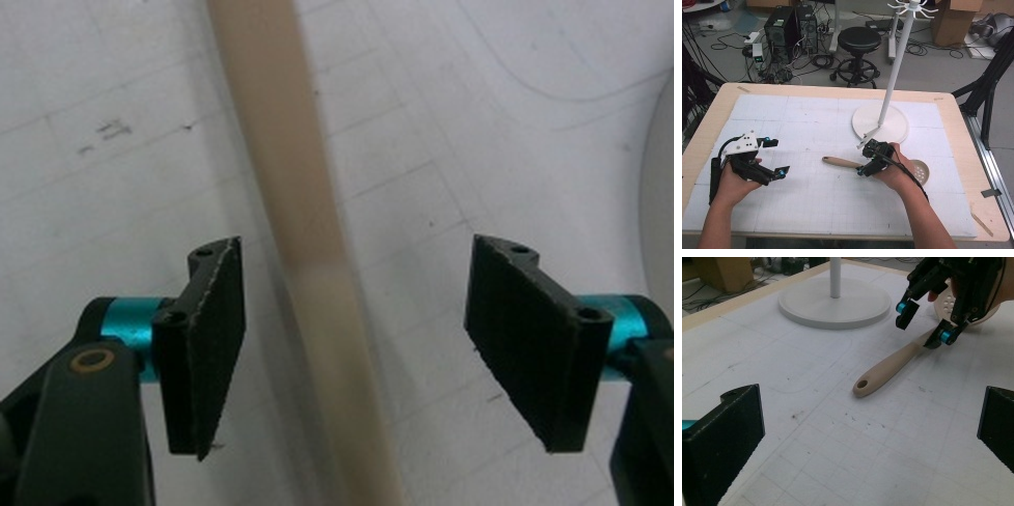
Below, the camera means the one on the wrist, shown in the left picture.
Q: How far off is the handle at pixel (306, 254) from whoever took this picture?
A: 10.8 centimeters
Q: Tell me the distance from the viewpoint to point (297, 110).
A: 12.0 centimeters
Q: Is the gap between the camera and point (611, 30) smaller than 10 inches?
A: Yes
